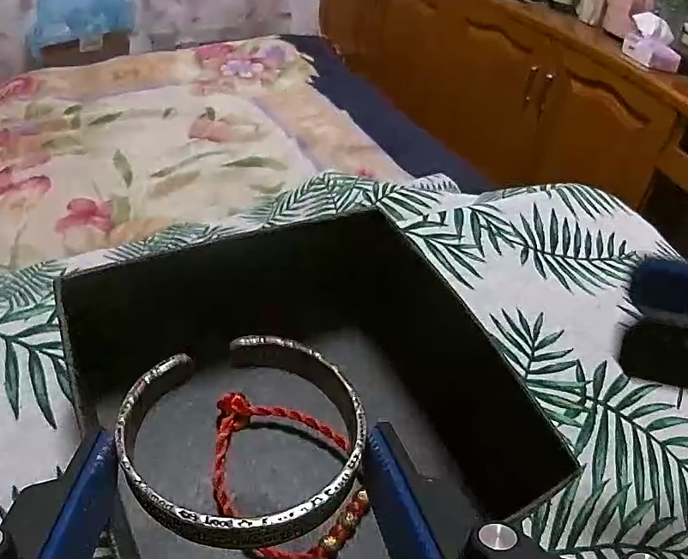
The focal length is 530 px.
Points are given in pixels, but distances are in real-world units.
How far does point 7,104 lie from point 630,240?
1161 mm

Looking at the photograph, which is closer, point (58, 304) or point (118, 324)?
point (58, 304)

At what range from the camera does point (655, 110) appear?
3.378ft

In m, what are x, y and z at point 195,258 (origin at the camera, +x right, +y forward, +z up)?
(-0.051, 0.178, 0.007)

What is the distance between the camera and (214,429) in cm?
18.8

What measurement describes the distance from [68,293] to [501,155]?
1499mm

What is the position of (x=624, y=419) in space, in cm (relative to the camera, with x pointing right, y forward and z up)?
(14.2, 23.1, -6.6)

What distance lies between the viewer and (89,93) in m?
1.003

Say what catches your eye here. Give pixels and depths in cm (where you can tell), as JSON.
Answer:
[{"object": "silver bangle", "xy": [244, 457]}, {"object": "black box", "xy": [459, 320], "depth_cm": 18.2}]

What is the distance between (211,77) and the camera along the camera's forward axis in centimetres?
112.8

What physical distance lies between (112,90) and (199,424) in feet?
3.470

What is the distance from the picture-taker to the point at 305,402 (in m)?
0.203

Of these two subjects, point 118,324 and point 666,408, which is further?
point 666,408

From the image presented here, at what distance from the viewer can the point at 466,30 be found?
1451 mm

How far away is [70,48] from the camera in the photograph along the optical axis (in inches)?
55.26

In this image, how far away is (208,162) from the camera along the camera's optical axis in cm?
85.6

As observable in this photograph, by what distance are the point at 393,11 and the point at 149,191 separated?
1.308m

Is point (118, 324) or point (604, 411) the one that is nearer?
point (118, 324)
